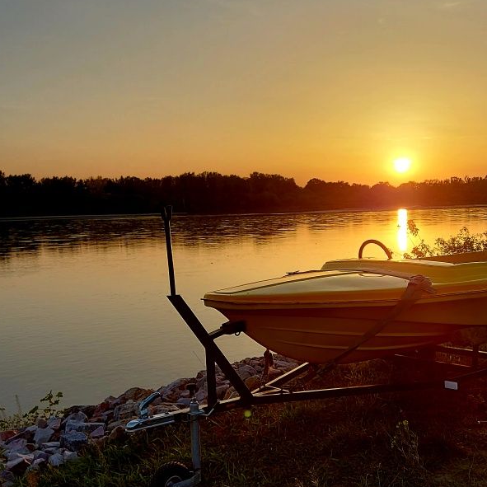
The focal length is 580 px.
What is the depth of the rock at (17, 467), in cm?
502.3
